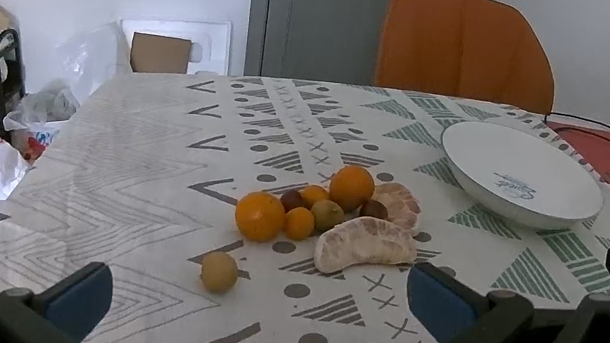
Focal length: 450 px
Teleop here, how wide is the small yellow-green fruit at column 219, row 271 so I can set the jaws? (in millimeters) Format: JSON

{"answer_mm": 27}

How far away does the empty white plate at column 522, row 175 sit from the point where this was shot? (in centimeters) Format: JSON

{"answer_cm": 48.6}

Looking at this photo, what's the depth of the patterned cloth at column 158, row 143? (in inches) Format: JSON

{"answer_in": 18.5}

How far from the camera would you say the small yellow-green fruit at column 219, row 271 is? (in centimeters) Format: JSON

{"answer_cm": 29.6}

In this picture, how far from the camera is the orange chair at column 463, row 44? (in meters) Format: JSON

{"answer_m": 0.950}

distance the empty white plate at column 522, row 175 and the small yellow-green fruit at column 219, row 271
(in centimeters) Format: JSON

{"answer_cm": 39.9}

